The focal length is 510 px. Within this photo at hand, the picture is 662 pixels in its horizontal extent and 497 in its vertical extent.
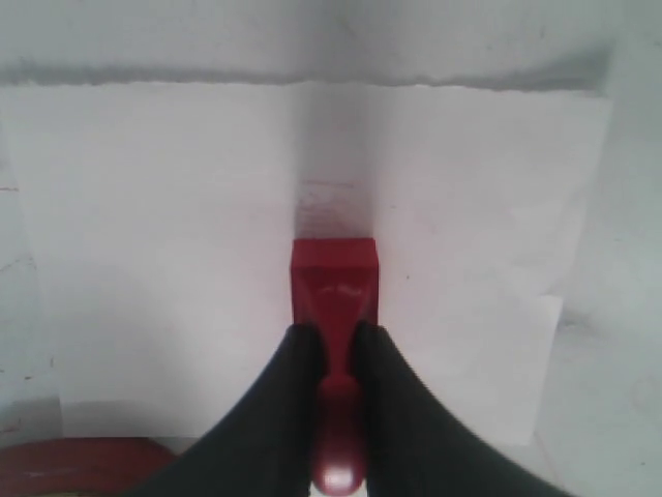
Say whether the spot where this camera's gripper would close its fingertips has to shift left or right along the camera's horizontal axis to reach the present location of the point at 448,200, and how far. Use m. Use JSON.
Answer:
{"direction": "right", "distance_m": 0.029}

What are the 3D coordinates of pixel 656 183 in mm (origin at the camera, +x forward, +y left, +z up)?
(131, -84, 11)

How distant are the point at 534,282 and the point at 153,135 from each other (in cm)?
10.8

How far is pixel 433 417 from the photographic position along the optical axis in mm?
78

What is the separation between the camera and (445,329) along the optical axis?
147 millimetres

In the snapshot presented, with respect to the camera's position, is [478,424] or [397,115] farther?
[478,424]

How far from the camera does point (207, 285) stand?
0.465 ft

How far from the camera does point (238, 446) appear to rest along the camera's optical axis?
70 millimetres

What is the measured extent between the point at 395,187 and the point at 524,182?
0.108ft

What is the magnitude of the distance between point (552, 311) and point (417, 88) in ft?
0.244

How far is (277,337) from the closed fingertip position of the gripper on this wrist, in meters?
0.033

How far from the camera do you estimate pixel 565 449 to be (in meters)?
0.164

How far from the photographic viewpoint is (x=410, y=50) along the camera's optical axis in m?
0.120

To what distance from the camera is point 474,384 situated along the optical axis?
154 mm

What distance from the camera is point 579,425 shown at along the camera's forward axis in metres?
0.160

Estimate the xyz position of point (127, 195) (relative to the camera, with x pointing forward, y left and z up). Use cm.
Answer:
(13.2, 5.2, 0.8)

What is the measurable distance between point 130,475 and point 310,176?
0.103 meters

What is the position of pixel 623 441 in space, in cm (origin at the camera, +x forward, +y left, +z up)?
(16.3, -9.3, -6.8)

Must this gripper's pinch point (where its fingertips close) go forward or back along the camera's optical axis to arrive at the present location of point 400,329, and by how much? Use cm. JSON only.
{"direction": "forward", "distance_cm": 2.8}

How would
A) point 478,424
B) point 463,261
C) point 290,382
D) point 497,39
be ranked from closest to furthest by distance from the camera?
point 290,382 < point 497,39 < point 463,261 < point 478,424

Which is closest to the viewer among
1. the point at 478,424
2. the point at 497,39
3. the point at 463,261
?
the point at 497,39

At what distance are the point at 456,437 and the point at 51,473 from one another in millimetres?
133

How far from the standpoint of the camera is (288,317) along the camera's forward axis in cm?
14.6

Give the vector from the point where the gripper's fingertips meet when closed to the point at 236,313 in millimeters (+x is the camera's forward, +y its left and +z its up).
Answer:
(26, 28, 7)

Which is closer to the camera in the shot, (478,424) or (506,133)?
(506,133)

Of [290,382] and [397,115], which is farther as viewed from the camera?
[397,115]

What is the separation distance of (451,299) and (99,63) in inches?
4.28
